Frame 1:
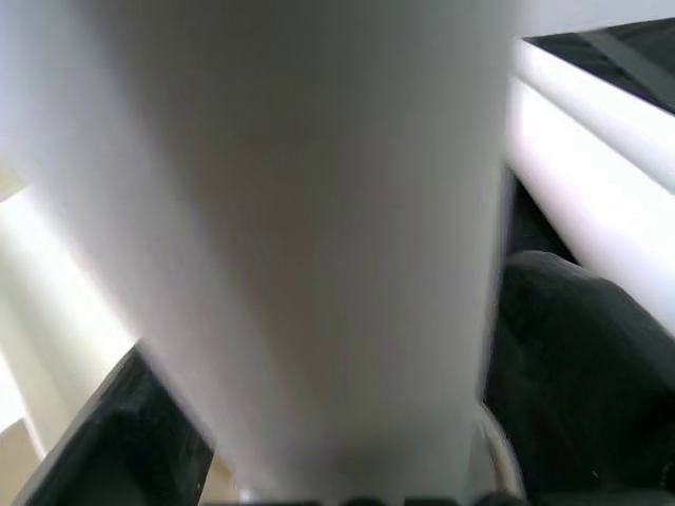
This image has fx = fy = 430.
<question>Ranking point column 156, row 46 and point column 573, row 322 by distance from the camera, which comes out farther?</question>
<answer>Point column 573, row 322</answer>
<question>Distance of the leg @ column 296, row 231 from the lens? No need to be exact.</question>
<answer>5 cm</answer>
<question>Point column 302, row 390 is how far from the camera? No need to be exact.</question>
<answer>6 cm</answer>
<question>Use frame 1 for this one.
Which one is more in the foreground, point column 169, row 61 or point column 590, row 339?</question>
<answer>Point column 169, row 61</answer>
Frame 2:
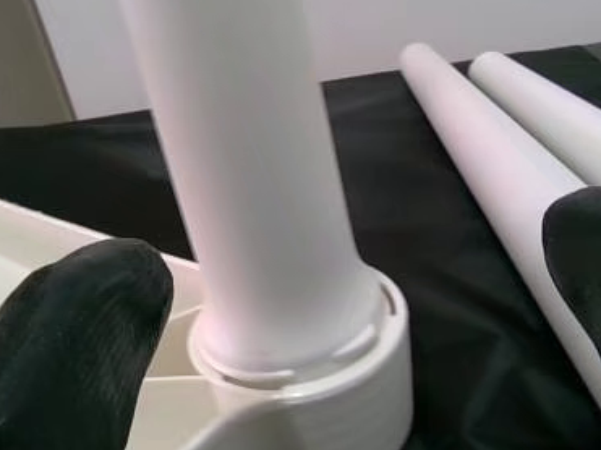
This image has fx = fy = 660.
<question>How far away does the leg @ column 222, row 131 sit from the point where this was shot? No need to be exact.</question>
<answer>14 cm</answer>
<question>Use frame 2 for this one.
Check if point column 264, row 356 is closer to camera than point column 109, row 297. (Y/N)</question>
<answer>N</answer>
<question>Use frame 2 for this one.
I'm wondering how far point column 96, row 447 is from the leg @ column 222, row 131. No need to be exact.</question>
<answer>8 cm</answer>
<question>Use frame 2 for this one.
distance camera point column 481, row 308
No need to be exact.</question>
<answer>24 cm</answer>
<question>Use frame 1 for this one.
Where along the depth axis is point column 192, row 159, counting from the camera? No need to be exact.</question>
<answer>5 cm</answer>
